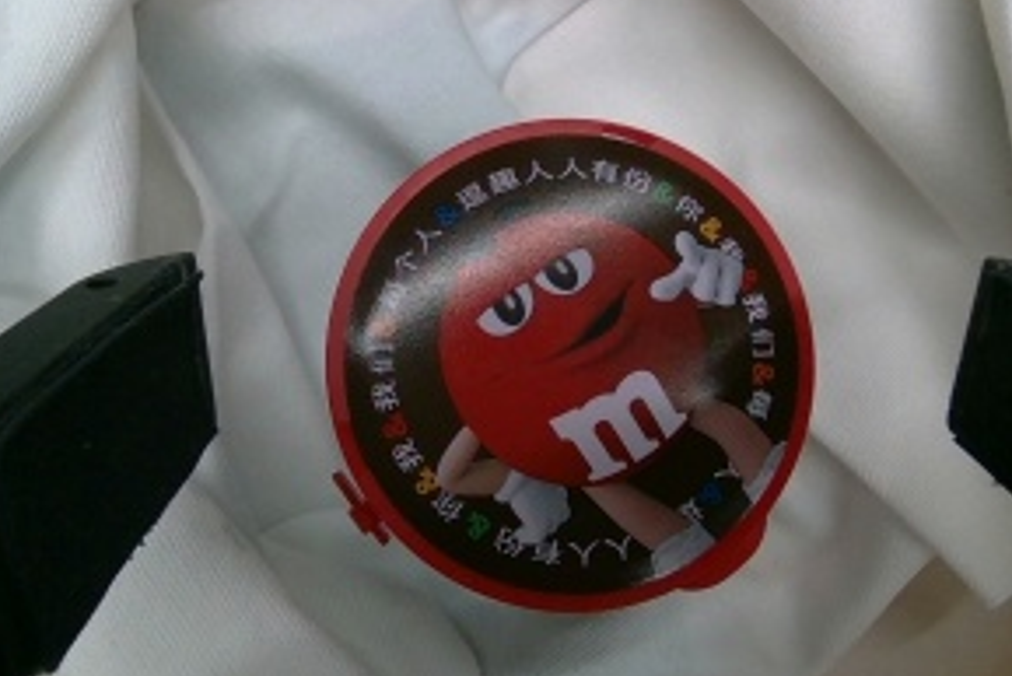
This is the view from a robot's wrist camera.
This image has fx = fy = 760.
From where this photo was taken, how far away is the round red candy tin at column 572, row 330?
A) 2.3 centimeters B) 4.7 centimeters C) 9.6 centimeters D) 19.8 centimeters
C) 9.6 centimeters
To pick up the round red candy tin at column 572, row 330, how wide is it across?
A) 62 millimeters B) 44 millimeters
A) 62 millimeters
